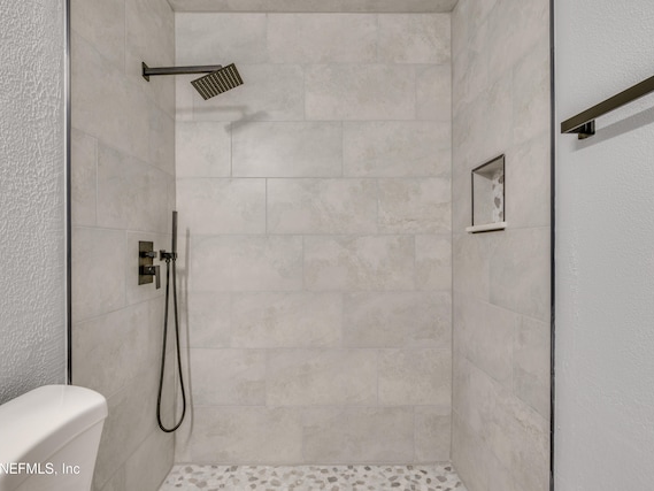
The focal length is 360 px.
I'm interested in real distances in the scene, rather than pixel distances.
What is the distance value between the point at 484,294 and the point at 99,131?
1528 mm

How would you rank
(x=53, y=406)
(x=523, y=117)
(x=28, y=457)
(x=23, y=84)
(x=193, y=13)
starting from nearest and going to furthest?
(x=28, y=457)
(x=53, y=406)
(x=23, y=84)
(x=523, y=117)
(x=193, y=13)

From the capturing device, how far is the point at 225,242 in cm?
184

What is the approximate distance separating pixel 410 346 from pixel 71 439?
1.52 meters

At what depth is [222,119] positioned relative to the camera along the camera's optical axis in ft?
6.01

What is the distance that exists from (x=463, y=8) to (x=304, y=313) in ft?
5.39

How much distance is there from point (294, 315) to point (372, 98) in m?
1.19

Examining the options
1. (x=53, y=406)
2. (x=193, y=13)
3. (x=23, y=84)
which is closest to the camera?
(x=53, y=406)

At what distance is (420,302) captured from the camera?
187 cm

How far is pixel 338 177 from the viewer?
1.85 metres

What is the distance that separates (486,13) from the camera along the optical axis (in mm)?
1438

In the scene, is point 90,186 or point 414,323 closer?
point 90,186

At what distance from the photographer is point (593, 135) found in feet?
2.81

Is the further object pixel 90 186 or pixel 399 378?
pixel 399 378

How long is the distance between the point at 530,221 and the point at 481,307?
50 centimetres

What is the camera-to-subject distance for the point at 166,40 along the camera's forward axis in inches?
67.1

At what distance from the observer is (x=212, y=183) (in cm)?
184

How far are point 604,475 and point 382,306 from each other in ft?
3.66

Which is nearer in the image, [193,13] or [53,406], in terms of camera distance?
[53,406]

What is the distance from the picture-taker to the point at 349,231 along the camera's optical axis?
1.86 meters

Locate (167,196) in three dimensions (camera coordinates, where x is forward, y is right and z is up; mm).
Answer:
(1728, -774, 239)

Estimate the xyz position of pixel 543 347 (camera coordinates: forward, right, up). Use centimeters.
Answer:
(107, 63, -30)

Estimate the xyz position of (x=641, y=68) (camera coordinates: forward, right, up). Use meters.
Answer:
(0.73, 0.63, 0.35)
